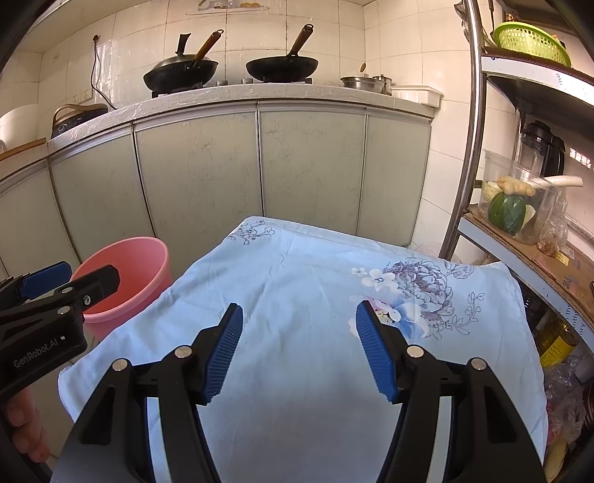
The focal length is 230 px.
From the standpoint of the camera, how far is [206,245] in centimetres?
78.5

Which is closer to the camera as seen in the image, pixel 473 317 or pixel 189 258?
pixel 473 317

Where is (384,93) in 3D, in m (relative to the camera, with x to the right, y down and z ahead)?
(0.400, -0.681, 0.855)

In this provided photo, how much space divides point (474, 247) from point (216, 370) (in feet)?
3.355

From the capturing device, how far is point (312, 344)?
0.224 metres

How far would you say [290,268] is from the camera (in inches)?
13.02

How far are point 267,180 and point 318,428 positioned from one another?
0.705 m

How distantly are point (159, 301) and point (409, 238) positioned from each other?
1.181 metres

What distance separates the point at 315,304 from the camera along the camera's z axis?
27.3 centimetres

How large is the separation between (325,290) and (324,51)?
4.472 feet

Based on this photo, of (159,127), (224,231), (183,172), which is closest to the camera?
(159,127)

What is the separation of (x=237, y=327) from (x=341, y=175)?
0.798 m

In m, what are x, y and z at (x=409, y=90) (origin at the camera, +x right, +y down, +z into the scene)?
(0.488, -0.664, 0.775)

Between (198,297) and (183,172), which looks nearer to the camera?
(198,297)

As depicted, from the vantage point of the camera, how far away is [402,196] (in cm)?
97.2

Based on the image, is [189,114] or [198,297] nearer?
[198,297]

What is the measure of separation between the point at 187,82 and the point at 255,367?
36.81 inches

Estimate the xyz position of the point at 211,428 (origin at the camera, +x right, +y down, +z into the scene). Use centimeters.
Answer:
(-7.4, 15.8, 14.0)

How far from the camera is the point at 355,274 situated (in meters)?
0.317

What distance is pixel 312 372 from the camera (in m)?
0.196

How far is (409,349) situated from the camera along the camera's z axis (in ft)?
0.235

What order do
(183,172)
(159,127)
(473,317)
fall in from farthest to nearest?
(183,172), (159,127), (473,317)

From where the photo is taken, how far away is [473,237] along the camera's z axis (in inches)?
16.44
